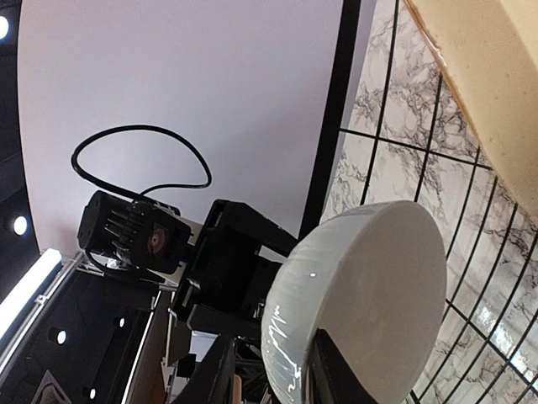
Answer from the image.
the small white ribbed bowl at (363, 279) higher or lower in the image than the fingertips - higher
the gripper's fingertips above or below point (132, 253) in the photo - below
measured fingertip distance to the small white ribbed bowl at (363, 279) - 45 millimetres
